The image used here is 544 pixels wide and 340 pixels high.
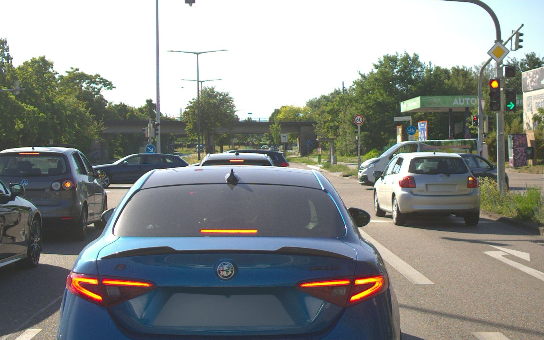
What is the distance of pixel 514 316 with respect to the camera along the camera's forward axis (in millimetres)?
9192

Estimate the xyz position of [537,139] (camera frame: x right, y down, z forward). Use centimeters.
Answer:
(1545, -153, 5610)

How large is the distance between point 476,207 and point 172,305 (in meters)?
15.4

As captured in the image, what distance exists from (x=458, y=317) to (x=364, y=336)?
473 centimetres

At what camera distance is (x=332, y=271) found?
465cm

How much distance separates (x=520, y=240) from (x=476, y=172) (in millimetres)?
2733

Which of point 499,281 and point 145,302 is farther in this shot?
point 499,281

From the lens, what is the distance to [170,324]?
4.61 m

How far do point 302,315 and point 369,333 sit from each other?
33cm

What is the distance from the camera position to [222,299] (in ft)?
15.1

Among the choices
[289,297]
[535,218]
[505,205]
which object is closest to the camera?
[289,297]

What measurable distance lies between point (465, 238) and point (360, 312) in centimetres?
1307

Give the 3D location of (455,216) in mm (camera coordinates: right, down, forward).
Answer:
(3884, 1048, 20335)

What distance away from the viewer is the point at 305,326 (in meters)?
4.60

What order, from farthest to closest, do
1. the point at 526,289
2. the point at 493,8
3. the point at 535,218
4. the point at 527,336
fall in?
the point at 493,8 > the point at 535,218 > the point at 526,289 > the point at 527,336

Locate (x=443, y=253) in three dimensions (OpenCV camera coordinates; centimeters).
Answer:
(265, 132, 1483)

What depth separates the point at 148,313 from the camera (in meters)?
4.58

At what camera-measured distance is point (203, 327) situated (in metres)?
4.74

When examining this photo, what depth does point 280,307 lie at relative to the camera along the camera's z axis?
4588 mm

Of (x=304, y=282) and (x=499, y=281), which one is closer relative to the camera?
(x=304, y=282)

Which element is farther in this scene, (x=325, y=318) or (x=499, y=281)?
(x=499, y=281)

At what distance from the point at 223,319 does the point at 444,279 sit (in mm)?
7635

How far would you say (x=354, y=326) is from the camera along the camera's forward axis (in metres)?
4.64
